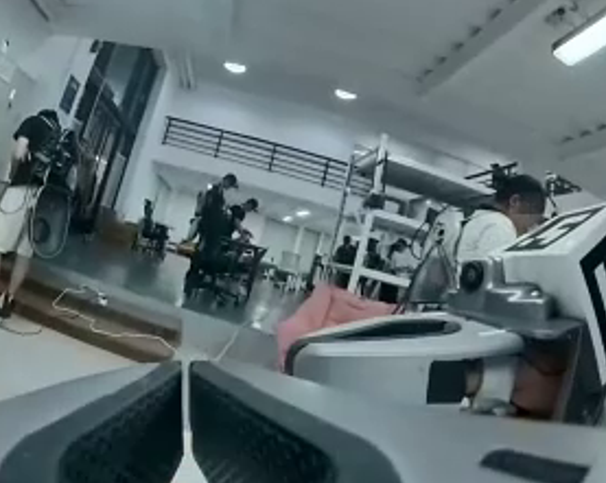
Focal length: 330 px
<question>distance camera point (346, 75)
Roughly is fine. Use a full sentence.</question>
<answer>The depth of point (346, 75) is 10 feet.</answer>
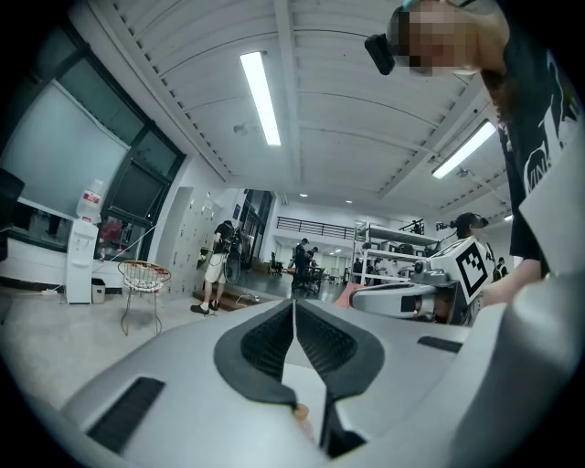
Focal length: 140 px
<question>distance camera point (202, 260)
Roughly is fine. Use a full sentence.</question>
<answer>The depth of point (202, 260) is 8 feet.</answer>
